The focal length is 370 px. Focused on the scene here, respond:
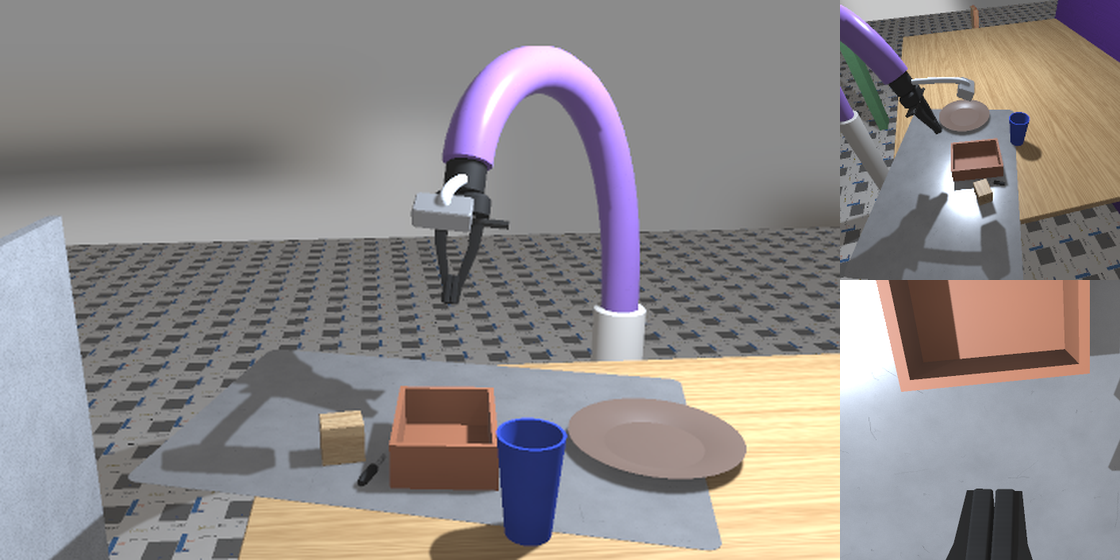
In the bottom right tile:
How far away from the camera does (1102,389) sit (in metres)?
0.279

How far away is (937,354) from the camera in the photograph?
271mm

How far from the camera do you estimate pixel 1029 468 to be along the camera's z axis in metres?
0.305

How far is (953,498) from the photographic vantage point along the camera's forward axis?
318mm

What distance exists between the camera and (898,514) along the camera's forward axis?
325 mm

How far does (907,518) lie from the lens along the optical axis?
0.326m

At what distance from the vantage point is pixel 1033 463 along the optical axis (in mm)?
304

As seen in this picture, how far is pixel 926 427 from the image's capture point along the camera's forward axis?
295mm

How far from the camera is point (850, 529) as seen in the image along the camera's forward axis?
13.05 inches
